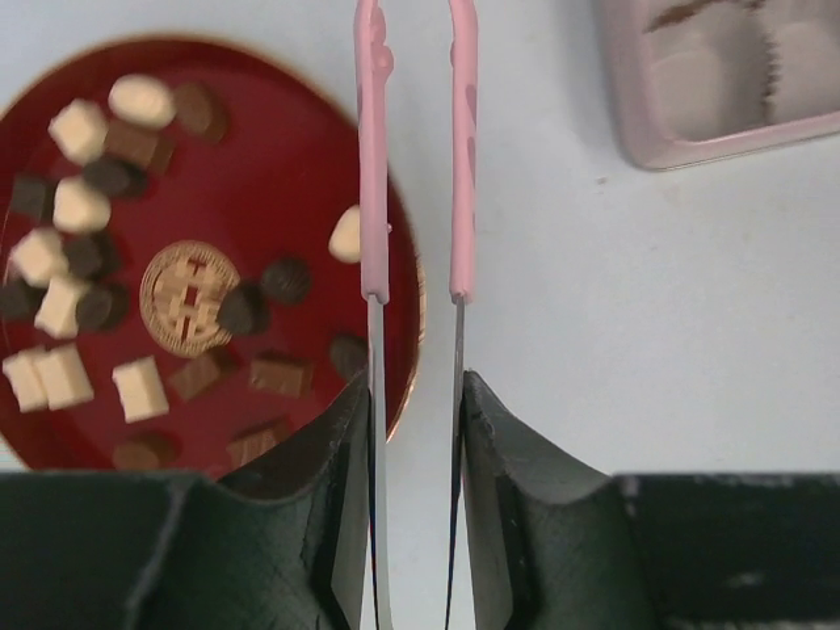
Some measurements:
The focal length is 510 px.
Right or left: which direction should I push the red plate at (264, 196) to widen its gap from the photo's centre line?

left

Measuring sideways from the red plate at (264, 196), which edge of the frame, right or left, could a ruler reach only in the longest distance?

right

